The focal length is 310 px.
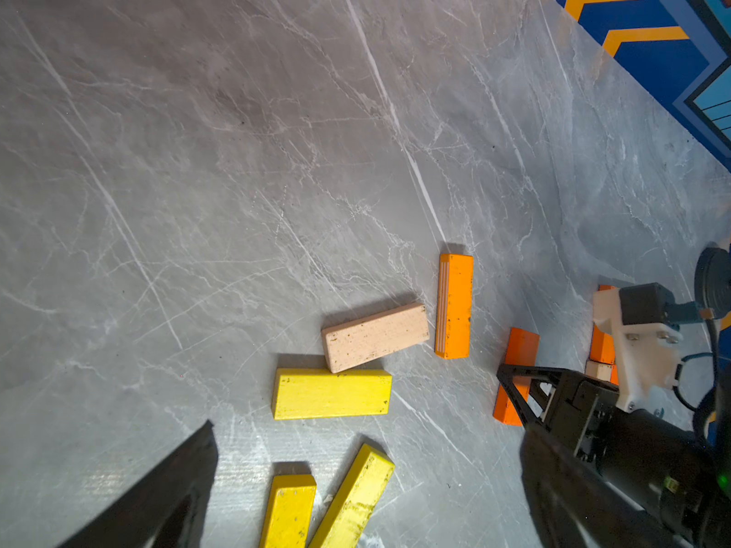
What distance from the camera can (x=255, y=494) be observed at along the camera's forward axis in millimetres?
223

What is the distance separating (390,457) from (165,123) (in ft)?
0.942

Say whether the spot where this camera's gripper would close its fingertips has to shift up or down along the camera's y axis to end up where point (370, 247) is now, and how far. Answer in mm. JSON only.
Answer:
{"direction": "up", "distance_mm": 70}

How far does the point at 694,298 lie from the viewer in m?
0.496

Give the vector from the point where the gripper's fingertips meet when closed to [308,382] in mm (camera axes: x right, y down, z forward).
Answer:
(-43, 23, 124)

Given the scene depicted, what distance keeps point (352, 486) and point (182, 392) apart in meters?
0.141

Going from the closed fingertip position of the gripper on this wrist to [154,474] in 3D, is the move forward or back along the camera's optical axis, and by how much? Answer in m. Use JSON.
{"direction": "back", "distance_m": 0.023}

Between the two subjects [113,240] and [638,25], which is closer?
[113,240]

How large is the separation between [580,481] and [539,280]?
0.989ft

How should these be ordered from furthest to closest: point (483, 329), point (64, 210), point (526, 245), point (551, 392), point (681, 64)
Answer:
point (681, 64) → point (526, 245) → point (483, 329) → point (551, 392) → point (64, 210)

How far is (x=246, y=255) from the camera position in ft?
0.699

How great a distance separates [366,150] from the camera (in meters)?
0.247

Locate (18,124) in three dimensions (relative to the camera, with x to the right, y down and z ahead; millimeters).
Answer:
(-183, -74, 164)

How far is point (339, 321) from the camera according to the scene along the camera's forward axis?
0.801 ft

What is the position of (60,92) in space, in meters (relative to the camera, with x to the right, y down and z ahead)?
(-0.168, -0.094, 0.171)

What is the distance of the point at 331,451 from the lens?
0.807 feet

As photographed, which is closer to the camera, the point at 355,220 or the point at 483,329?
the point at 355,220

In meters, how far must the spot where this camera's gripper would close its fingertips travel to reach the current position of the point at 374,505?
0.194

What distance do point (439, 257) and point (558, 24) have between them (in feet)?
0.986

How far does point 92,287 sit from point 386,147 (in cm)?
21.8

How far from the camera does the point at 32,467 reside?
17.2cm

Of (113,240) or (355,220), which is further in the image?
(355,220)

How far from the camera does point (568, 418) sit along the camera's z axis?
9.08 inches

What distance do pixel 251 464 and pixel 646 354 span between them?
0.305m

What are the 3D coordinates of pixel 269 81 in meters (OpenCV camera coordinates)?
(-0.067, -0.126, 0.215)

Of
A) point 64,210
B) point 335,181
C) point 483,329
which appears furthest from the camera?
point 483,329

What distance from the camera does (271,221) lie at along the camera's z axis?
219 millimetres
